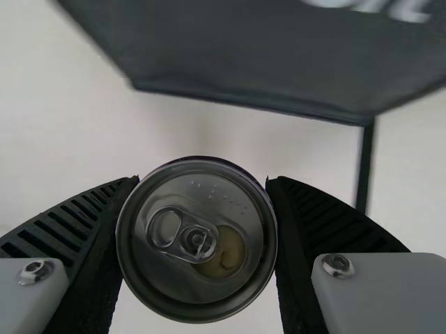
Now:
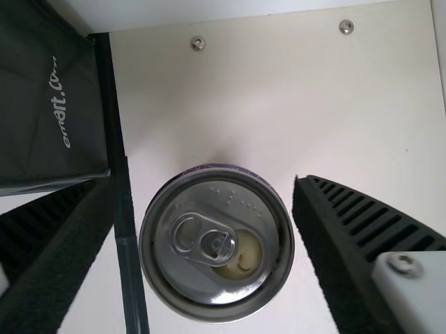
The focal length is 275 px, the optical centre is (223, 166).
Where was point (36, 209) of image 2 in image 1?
on the gripper
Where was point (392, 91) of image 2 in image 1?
out of view
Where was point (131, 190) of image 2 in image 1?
[374, 134]
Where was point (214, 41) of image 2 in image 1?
out of view
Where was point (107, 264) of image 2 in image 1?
[345, 182]
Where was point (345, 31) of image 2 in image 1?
out of view
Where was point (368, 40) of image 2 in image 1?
out of view
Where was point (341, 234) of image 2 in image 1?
on the gripper
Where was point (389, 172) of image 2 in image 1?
out of view
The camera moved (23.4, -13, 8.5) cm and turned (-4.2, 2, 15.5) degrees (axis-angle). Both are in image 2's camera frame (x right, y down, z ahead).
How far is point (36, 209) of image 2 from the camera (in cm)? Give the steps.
Match in image 1: it moves with the camera, so can't triangulate
Estimated depth: about 8.8 cm
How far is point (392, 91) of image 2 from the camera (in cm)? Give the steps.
Match in image 1: out of view, so can't triangulate
Estimated depth: about 25.3 cm
